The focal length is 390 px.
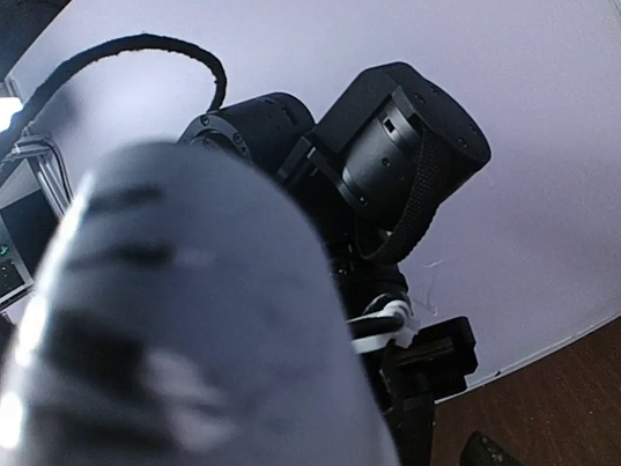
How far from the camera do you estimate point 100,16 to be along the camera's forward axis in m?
0.539

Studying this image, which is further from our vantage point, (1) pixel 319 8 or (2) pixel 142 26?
(2) pixel 142 26

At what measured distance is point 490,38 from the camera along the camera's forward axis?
475mm

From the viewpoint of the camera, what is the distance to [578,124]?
0.484 m

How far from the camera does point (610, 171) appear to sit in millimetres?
492

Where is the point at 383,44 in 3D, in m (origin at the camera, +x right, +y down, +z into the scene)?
(0.101, -0.265, 0.502)

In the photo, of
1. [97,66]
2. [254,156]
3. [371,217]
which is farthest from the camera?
[97,66]

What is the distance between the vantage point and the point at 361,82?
0.165 m

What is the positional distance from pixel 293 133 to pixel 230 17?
407 millimetres

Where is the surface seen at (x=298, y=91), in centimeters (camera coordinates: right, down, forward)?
(-1.7, -20.3, 54.0)

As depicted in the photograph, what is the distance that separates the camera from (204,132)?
211 millimetres

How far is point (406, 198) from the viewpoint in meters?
0.169

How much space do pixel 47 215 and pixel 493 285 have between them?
32.90 inches

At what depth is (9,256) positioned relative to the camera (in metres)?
3.515

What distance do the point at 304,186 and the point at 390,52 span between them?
1.292ft

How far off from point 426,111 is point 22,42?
10.604 feet

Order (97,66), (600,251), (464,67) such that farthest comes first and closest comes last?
(97,66) → (600,251) → (464,67)

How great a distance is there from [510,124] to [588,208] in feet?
0.627

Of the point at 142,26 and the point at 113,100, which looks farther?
the point at 113,100

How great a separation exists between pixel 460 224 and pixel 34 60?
2.709 ft

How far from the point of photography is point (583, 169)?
1.644ft

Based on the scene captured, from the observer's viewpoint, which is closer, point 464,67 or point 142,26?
point 464,67

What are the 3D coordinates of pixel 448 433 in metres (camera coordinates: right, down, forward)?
(0.207, 0.299, 0.512)
